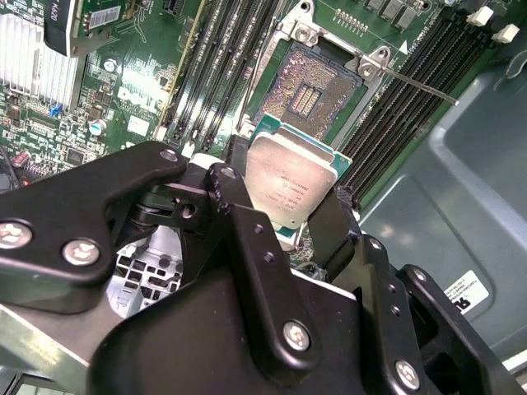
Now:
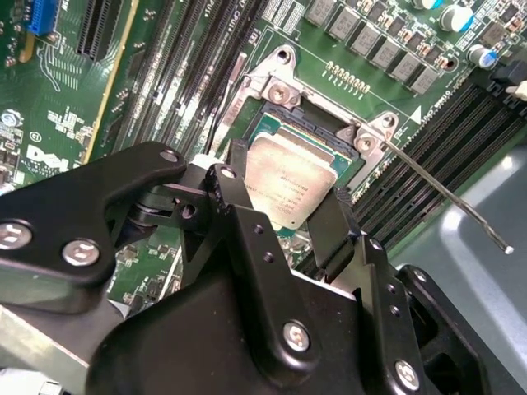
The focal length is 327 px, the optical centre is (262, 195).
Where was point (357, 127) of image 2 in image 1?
[360, 57]
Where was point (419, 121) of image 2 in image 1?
[406, 52]
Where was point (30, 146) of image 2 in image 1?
[120, 88]
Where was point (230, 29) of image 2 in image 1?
out of view
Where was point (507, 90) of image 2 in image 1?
[467, 19]
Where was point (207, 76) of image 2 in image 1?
[251, 25]
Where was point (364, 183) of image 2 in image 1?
[367, 107]
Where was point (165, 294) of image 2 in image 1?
hidden
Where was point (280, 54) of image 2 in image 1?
[302, 6]
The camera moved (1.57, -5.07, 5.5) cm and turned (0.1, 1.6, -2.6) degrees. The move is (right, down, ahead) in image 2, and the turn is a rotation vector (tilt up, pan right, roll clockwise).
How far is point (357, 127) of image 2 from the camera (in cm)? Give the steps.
Same point in image 1: (360, 57)
Lens distortion: small
Without the rotation = (360, 57) rotated by (-0.1, -1.6, 2.6) degrees = (356, 63)
Shift in y = 63 - 127 = -64 px
Pixels from centre = 63 - 195 = -132 px
Depth = (focal length * move down - pixels from centre * move ahead) / shift = (327 * (-5.07) - (-132) * 5.5) / (-64) = (-1657.89 - (-726)) / (-64) = -931.89 / (-64) = 14.6 cm
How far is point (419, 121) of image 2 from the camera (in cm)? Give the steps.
Same point in image 1: (406, 52)
Lens distortion: small
Without the rotation = (406, 52) rotated by (-0.1, -1.6, 2.6) degrees = (401, 61)
Shift in y = 61 - 121 = -60 px
Pixels from centre = 61 - 195 = -134 px
Depth = (focal length * move down - pixels from centre * move ahead) / shift = (327 * (-5.07) - (-134) * 5.5) / (-60) = (-1657.89 - (-737)) / (-60) = -920.89 / (-60) = 15.3 cm
